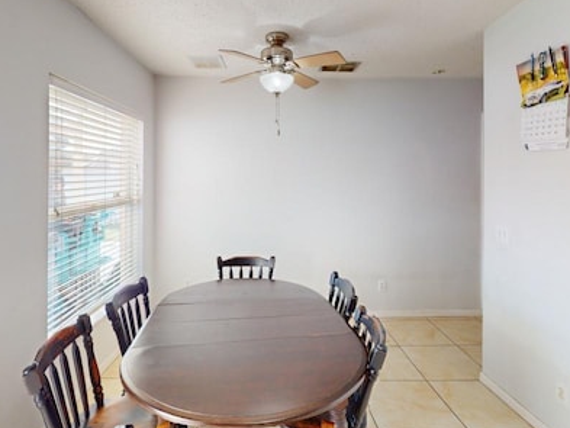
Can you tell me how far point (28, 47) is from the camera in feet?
7.05

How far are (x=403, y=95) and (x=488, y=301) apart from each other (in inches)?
97.0

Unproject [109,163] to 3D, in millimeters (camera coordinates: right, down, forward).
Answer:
(-1483, -427, 3417)

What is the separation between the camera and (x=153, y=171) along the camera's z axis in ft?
14.3

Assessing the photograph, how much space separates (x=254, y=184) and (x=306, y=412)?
3345 mm

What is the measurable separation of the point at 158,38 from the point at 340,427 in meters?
3.02

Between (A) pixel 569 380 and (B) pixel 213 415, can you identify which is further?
(A) pixel 569 380

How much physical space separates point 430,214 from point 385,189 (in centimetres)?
58

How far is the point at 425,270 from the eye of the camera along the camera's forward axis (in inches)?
181

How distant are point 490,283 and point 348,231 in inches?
70.2

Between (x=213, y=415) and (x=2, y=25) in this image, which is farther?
(x=2, y=25)

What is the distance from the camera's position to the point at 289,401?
1.32m

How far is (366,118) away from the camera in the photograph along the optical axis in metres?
4.50

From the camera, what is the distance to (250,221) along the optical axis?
14.7 feet

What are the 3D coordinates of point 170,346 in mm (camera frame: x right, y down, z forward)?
(-496, 570, 1744)

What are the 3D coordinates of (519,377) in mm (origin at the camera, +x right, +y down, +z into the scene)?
(1489, 1042, 2617)

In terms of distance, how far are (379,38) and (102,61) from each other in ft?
7.01

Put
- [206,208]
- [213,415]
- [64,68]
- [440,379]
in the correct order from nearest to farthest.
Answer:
[213,415] < [64,68] < [440,379] < [206,208]

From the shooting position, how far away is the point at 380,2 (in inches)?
102

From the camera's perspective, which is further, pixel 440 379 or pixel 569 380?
pixel 440 379

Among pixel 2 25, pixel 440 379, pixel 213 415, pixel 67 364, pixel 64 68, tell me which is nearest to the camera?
pixel 213 415

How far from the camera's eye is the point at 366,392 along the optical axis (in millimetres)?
1590

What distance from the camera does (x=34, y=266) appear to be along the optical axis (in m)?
2.23
